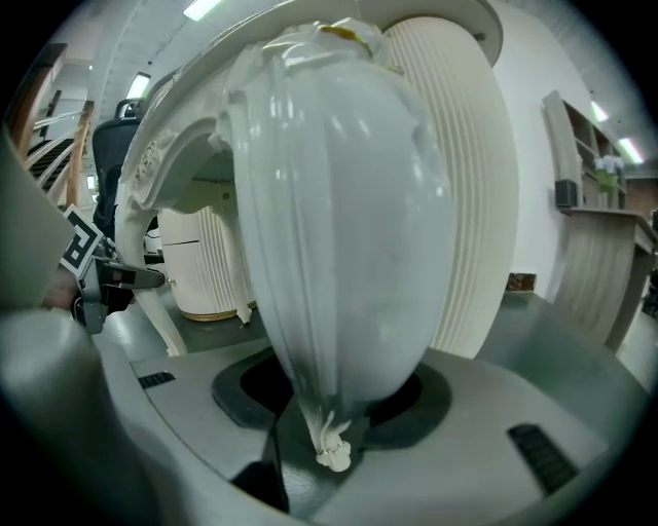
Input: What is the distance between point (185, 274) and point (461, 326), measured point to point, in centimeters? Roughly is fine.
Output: 80
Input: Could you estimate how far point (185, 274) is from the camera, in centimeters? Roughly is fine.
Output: 42
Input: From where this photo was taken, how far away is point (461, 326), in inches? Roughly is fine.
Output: 10
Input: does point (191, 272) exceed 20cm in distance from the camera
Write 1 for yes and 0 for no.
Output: 1
